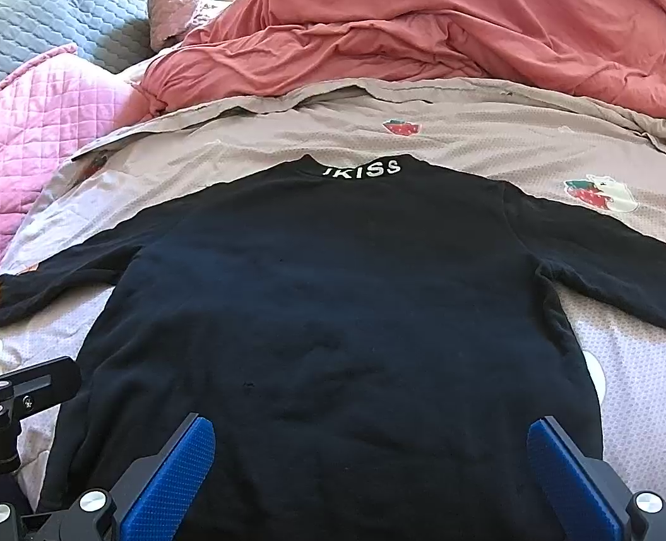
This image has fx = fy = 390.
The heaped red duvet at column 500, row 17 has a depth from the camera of 59.6 cm.
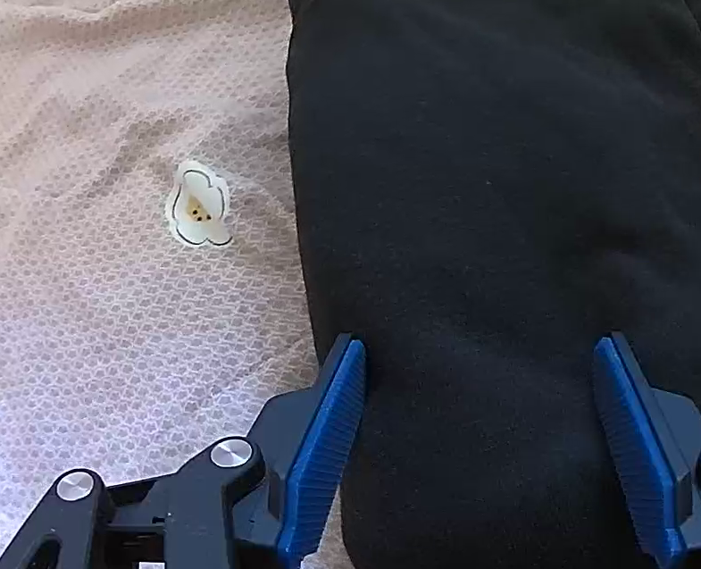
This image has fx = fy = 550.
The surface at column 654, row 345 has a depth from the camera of 10.8 cm.
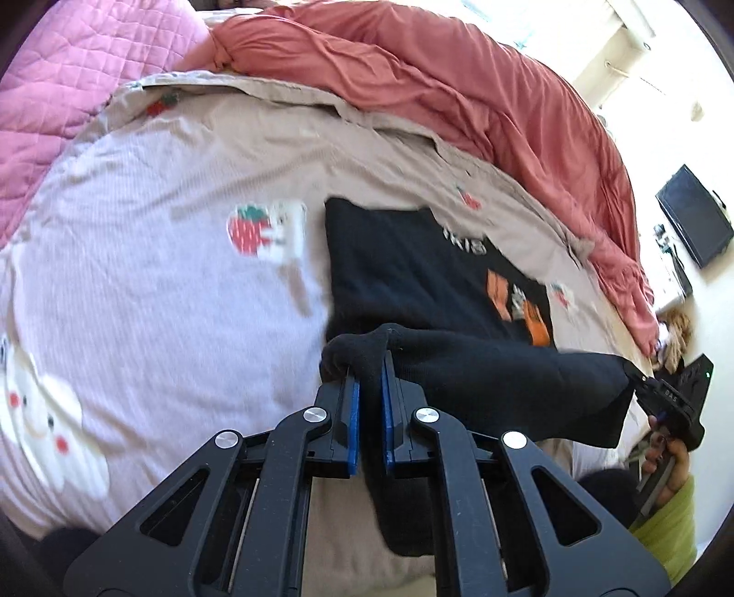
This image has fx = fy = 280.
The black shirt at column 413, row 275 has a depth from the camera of 29.1 cm.
